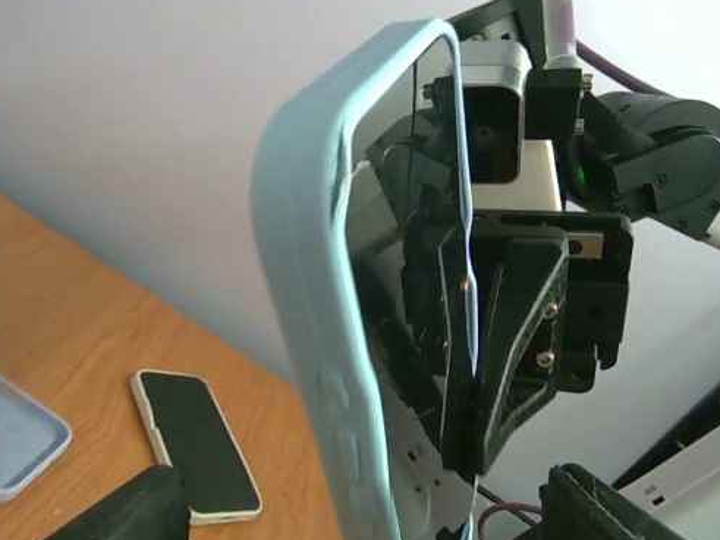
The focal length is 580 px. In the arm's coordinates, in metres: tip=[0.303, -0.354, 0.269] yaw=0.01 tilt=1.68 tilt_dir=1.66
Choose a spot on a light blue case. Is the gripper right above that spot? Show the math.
Light blue case: pixel (299, 190)
Spot straight below the gripper: (355, 510)
Gap right in the picture ≈ -0.037 m
Gap up in the picture ≈ -0.012 m (measured parallel to the ground, though from here the point appears above the landing spot)
Picture right, in the arm's axes = (cos(yaw), sin(yaw)) = (cos(0.01), sin(0.01)) = (1.000, 0.010)
Picture up, in the arm's axes = (-sin(yaw), cos(yaw)) = (-0.010, 1.000)
Move = gap right × picture right + gap up × picture up = -0.037 × (1.000, 0.010) + (-0.012) × (-0.010, 1.000) = (-0.037, -0.012) m
Target = tip + move = (0.303, -0.354) + (-0.037, -0.012) = (0.266, -0.366) m
Length of the move = √((-0.037)² + (-0.012)²) = 0.039 m
Lined up (within 0.02 m)? 0.039 ≥ 0.02, so no
